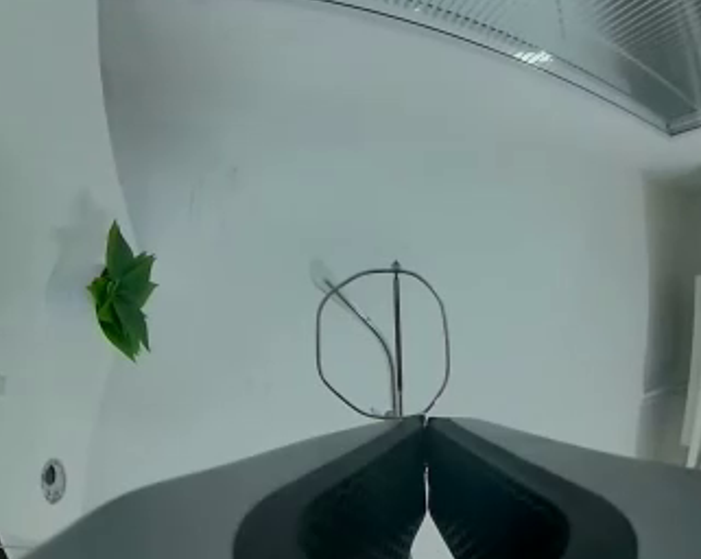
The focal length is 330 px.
> So is the point at x=507, y=16 further from the camera than 200mm, would you say? True or false?
true
> Which is the more faraway one, the point at x=584, y=221 or the point at x=271, y=1? Answer in a sentence.
Between the point at x=584, y=221 and the point at x=271, y=1, the more distant from the lens is the point at x=584, y=221.
> What distance separates the point at x=597, y=219 from the camera in millimeters? Answer in a sentence.
The camera sees the point at x=597, y=219 at a depth of 980mm.
> Is distance camera to the point at x=656, y=138 smaller than 1800mm? True or false?
true
> What distance is the point at x=468, y=92 from the camera at in millimeters? Tell me briefly.
The point at x=468, y=92 is at a depth of 751mm.
